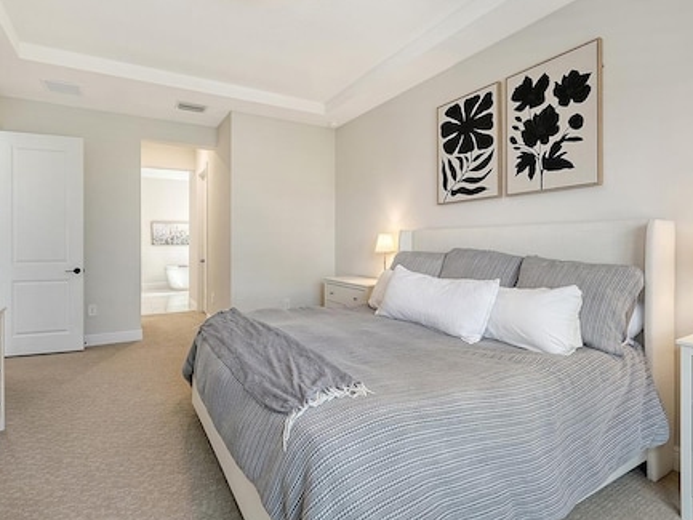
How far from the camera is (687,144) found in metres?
2.06

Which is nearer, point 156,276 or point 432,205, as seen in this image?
point 432,205

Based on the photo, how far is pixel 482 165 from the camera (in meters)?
3.01

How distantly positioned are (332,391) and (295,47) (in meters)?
2.85

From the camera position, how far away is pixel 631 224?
7.18ft

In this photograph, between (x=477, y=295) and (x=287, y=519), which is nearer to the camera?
(x=287, y=519)

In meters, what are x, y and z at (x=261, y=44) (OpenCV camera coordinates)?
(-0.69, -1.74, 3.06)

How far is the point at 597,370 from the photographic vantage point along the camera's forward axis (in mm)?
1802

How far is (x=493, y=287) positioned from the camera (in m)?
2.23

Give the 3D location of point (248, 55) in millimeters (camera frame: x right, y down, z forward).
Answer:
(-841, -1746, 3229)

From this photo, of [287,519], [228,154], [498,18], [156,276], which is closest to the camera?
[287,519]

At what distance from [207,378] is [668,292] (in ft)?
7.79

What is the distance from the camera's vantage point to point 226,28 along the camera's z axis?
282 cm

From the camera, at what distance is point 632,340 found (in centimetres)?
214

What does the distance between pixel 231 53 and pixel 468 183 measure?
87.9 inches

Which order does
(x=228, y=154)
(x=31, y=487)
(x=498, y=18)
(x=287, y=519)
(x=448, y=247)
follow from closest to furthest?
(x=287, y=519) → (x=31, y=487) → (x=498, y=18) → (x=448, y=247) → (x=228, y=154)

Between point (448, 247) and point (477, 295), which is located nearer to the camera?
point (477, 295)

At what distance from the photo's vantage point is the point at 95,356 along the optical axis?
371cm

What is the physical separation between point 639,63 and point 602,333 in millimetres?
1471

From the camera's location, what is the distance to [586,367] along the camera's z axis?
1.78 m

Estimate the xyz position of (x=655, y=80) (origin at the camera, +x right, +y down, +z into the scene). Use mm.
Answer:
(1609, -945, 2148)

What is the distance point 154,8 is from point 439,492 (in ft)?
10.4

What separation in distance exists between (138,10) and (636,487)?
3.98 meters
